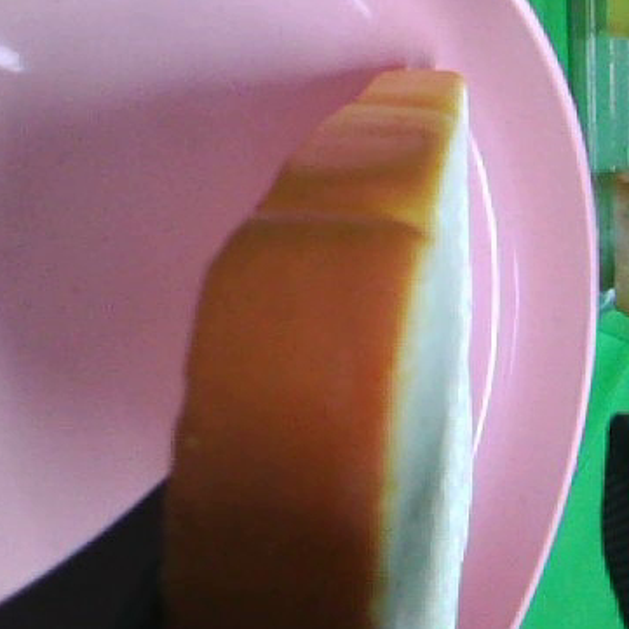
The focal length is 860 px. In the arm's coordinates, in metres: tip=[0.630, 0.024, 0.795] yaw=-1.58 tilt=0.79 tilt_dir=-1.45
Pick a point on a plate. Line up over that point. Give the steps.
Plate: pixel (112, 51)
Going straight down, the gripper lands at: (184, 349)
Offset right in the picture ~ -0.011 m
Offset up in the picture ~ 0.056 m
Picture right, in the arm's axes = (cos(yaw), sin(yaw)) = (cos(-1.58), sin(-1.58)) = (-0.009, -1.000)
Picture up, in the arm's axes = (-sin(yaw), cos(yaw)) = (1.000, -0.009)
Move = offset right * picture right + offset up * picture up = -0.011 * (-0.009, -1.000) + 0.056 * (1.000, -0.009) = (0.056, 0.010) m
Target = tip + move = (0.630, 0.024) + (0.056, 0.010) = (0.686, 0.034) m
Length of the move = sqrt(0.056**2 + 0.010**2) = 0.057 m
Lined up before the move (within 0.02 m)? 0.057 >= 0.02, so no
